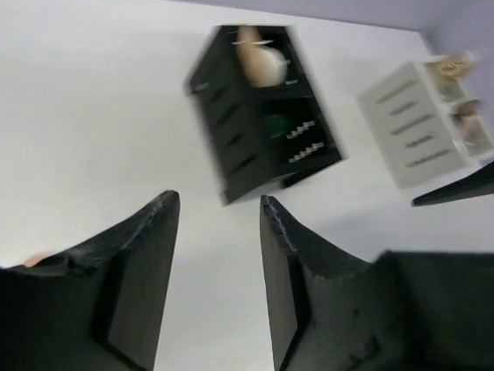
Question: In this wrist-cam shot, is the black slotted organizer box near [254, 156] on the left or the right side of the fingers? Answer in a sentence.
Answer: I'm going with right.

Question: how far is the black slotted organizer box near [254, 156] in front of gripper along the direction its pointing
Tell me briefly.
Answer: 164 millimeters in the pointing direction.

